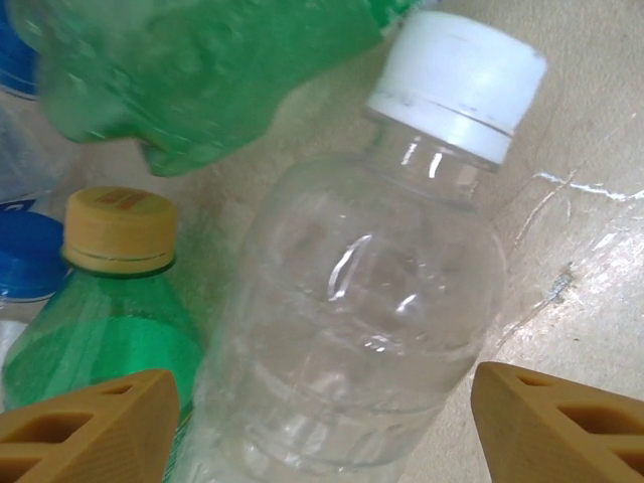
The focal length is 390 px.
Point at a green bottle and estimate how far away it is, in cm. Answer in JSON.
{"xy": [117, 321], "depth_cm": 11.2}
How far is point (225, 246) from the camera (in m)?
0.15
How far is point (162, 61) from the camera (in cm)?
7.6
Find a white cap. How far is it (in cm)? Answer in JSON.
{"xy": [459, 81], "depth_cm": 7.1}
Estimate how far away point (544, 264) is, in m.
0.12
